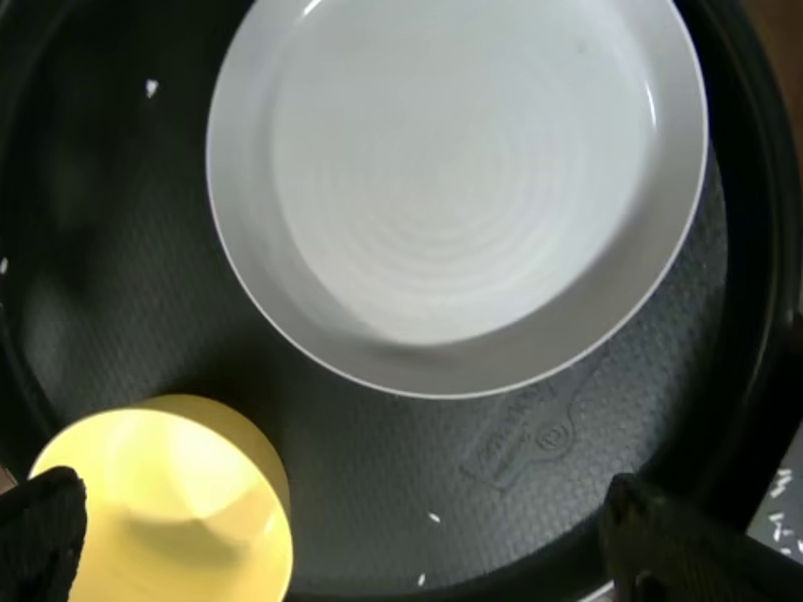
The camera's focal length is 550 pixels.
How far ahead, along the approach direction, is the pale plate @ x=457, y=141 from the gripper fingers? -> 15.8 centimeters
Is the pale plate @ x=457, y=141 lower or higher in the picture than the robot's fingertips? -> higher
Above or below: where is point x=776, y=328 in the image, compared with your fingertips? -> above
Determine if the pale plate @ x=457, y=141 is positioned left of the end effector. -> no
